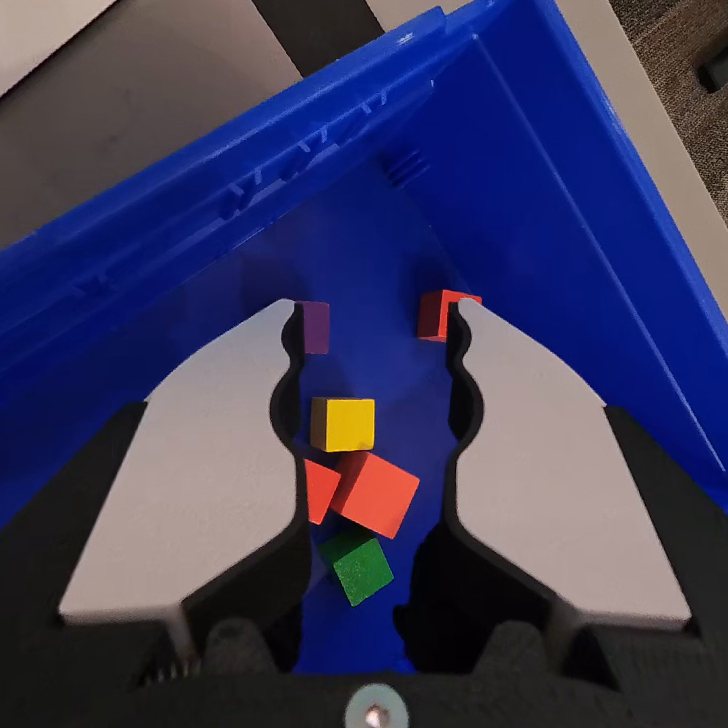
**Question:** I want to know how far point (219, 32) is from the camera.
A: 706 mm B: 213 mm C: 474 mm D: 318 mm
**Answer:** B

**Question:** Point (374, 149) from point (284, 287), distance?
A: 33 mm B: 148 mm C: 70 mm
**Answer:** C

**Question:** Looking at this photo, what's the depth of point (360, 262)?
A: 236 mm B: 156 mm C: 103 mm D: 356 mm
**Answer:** A

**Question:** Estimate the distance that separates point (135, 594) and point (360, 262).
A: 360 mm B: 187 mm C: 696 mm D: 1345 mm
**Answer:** B

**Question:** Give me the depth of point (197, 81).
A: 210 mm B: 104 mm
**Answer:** A

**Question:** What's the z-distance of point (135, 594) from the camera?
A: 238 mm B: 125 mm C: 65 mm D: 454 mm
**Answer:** C

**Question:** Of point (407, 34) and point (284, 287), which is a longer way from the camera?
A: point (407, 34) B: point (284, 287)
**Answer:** B

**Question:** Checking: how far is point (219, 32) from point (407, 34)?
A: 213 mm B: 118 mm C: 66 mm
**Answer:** B

